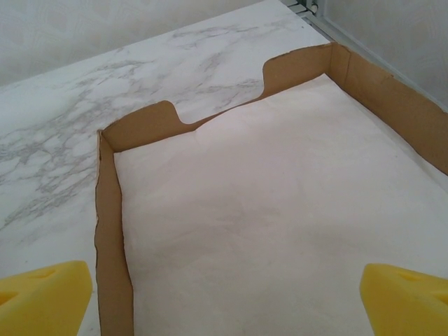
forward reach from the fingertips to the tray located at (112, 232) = 71 mm
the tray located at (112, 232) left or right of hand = Left
